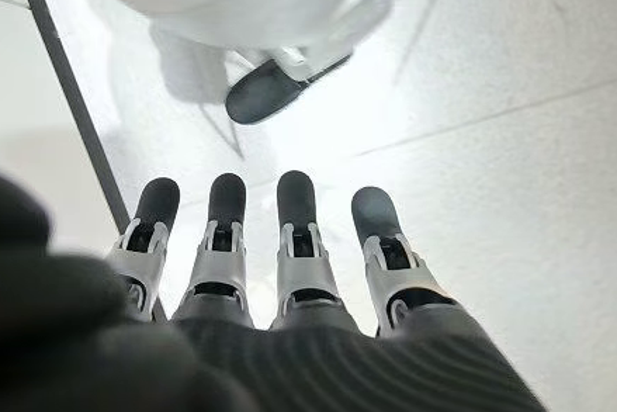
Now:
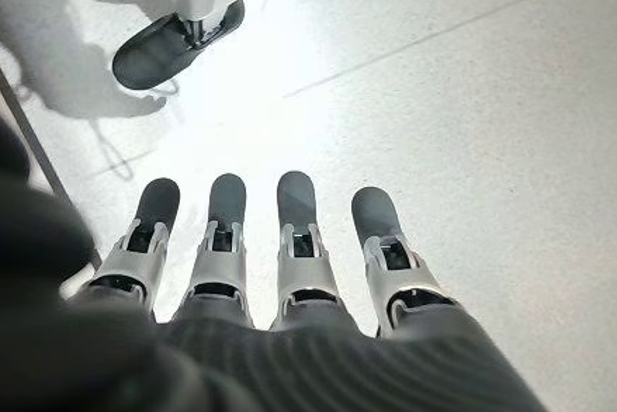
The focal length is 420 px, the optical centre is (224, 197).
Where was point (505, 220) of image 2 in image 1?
[584, 313]
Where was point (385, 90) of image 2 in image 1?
[453, 162]
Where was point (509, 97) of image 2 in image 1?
[600, 182]
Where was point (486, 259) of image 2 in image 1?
[558, 353]
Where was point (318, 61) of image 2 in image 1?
[381, 127]
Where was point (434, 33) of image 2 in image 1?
[515, 107]
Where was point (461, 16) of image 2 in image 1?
[548, 91]
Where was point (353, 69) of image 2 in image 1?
[418, 138]
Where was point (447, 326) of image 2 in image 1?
on the gripper
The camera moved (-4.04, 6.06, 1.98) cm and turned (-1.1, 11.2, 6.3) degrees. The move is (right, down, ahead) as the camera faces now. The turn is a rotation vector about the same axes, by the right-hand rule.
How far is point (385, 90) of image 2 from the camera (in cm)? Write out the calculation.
Same point in image 1: (453, 162)
Lens distortion: small
Corrected for the turn = (453, 162) rotated by (1.1, -11.2, -6.3) degrees = (351, 138)
Parallax in y = 138 − 90 = 48 px
Pixels from centre = 138 − 197 = -59 px
Depth = (focal length × move down − pixels from centre × move ahead) ÷ parallax = (420 × 6.06 − (-59) × 1.98) ÷ 48 = (2545.2 − (-116.82)) ÷ 48 = 2662.02 ÷ 48 = 55.5 cm
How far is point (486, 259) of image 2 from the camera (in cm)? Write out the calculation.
Same point in image 1: (558, 353)
Lens distortion: small
Corrected for the turn = (558, 353) rotated by (1.1, -11.2, -6.3) degrees = (451, 297)
Parallax in y = 297 − 259 = 38 px
Pixels from centre = 297 − 197 = 100 px
Depth = (focal length × move down − pixels from centre × move ahead) ÷ parallax = (420 × 6.06 − 100 × 1.98) ÷ 38 = (2545.2 − 198) ÷ 38 = 2347.2 ÷ 38 = 61.8 cm
